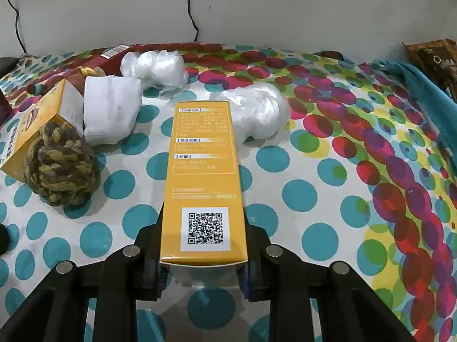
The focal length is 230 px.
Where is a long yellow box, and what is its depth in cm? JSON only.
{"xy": [204, 180], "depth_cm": 8.9}
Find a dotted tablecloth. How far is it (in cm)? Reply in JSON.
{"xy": [296, 195], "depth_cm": 13.7}
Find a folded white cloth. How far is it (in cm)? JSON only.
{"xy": [110, 111], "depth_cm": 15.6}
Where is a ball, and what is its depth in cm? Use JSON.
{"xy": [61, 162], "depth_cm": 11.2}
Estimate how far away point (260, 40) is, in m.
0.277
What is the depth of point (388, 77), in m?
0.229
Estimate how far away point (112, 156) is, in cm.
17.0
